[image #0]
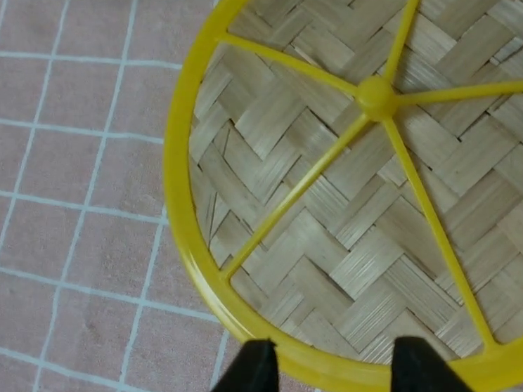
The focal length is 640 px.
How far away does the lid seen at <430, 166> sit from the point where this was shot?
Roughly 24.0 cm from the viewpoint.
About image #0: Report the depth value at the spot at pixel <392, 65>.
It's 25.1 cm away.
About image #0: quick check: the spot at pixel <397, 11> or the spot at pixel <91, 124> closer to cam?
The spot at pixel <397, 11> is closest.
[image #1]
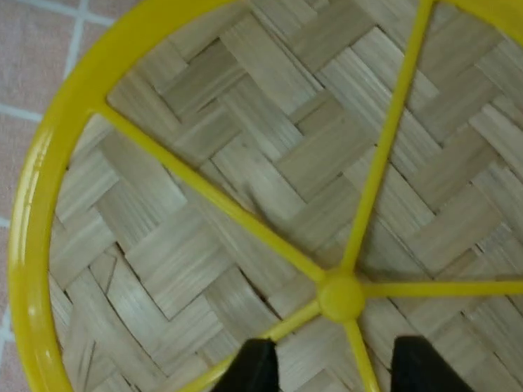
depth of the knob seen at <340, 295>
About 18.4 cm.
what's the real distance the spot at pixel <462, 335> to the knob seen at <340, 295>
About 4.6 cm apart.
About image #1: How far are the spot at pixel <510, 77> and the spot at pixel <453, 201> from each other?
Best guess: 4.6 cm.
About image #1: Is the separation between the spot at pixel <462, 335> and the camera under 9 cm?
nope
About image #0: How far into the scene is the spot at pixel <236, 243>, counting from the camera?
I'd estimate 27.6 cm.
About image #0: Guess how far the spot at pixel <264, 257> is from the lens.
Roughly 26.8 cm.
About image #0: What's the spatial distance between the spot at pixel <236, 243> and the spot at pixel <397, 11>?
I'd say 11.8 cm.
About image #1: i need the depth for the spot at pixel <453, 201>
About 19.8 cm.
